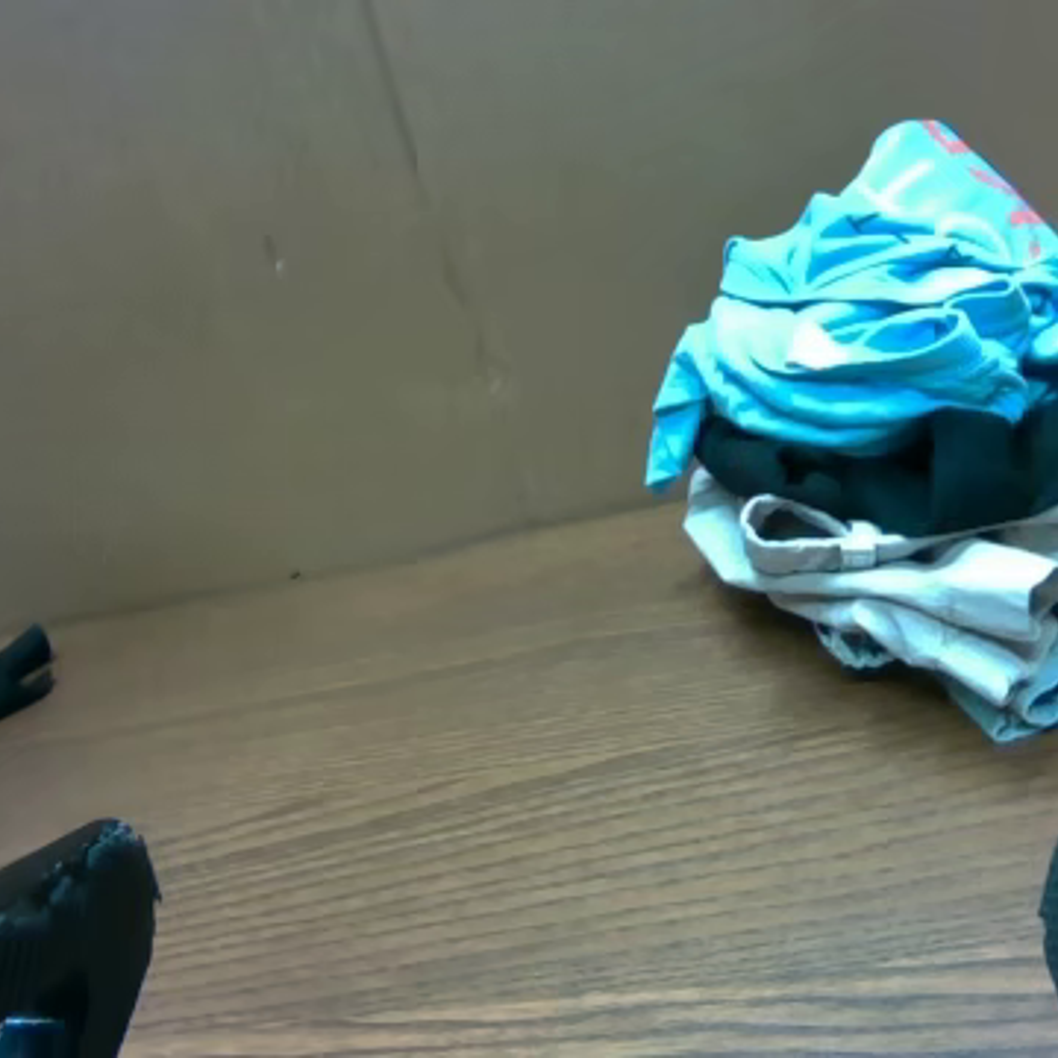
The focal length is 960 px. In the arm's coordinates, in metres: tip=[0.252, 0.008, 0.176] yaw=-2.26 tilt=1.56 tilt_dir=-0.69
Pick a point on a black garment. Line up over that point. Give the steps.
Black garment: pixel (980, 471)
Where the gripper would land: below the image
Gap right in the image ≈ 0.119 m
Gap up in the image ≈ 0.247 m
Image right, in the arm's axes = (cos(yaw), sin(yaw)) = (cos(-2.26), sin(-2.26)) = (-0.636, -0.772)
Image up, in the arm's axes = (-sin(yaw), cos(yaw)) = (0.772, -0.636)
Move = gap right · image right + gap up · image up = 0.119 · (-0.636, -0.772) + 0.247 · (0.772, -0.636) = (0.115, -0.249) m
Target = tip + move = (0.252, 0.008) + (0.115, -0.249) = (0.367, -0.241) m
Length of the move = √(0.115² + (-0.249)²) = 0.274 m
Already lined up (within 0.02 m)? 0.274 ≥ 0.02, so no
